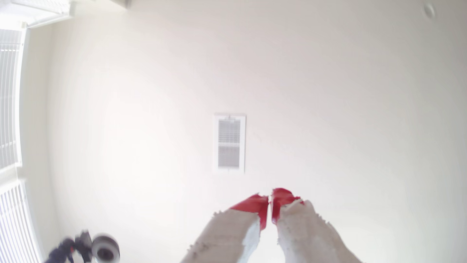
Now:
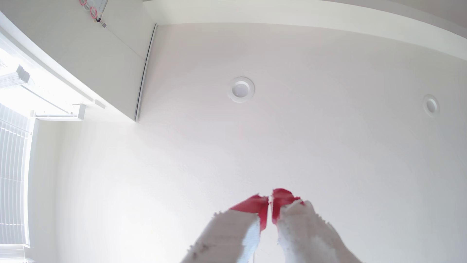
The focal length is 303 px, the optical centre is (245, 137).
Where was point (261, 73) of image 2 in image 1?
out of view
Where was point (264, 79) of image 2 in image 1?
out of view
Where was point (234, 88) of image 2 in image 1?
out of view
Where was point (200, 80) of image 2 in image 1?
out of view
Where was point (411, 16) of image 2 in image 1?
out of view
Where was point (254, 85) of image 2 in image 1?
out of view
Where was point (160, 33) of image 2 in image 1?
out of view
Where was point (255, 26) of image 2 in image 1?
out of view
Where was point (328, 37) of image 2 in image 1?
out of view
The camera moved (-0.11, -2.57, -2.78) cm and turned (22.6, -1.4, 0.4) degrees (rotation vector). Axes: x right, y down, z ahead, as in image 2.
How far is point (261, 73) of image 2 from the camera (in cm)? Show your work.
Match in image 1: out of view, so can't triangulate
Depth ≈ 174.3 cm
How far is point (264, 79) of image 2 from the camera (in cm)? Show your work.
Match in image 1: out of view, so can't triangulate
Depth ≈ 173.7 cm
